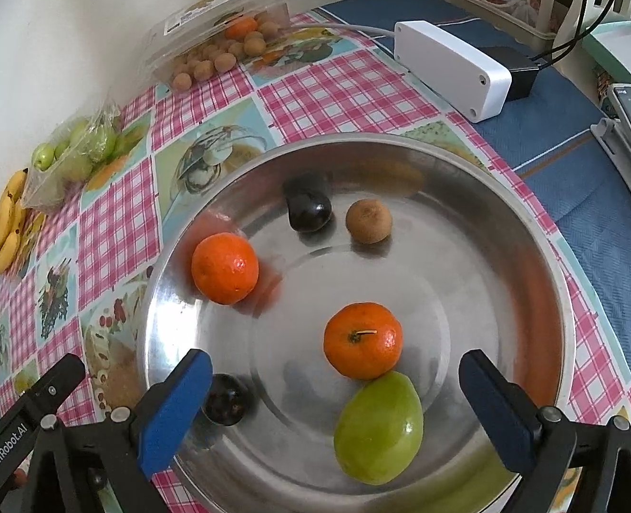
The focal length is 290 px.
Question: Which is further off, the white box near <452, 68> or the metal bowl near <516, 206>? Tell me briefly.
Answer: The white box is the farther one.

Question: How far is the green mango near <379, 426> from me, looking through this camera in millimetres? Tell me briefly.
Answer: Maybe 103 mm.

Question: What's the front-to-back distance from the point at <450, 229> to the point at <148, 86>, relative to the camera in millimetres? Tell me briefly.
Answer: Close to 181 mm.

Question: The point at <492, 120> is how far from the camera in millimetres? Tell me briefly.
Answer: That's 183 mm.

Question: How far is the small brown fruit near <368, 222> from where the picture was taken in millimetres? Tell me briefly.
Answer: It's roughly 156 mm from the lens.

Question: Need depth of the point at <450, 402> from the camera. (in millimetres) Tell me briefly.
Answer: That's 126 mm.

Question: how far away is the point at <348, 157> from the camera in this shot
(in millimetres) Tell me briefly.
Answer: Approximately 167 mm.

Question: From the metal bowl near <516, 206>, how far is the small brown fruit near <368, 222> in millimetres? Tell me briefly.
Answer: 81 mm

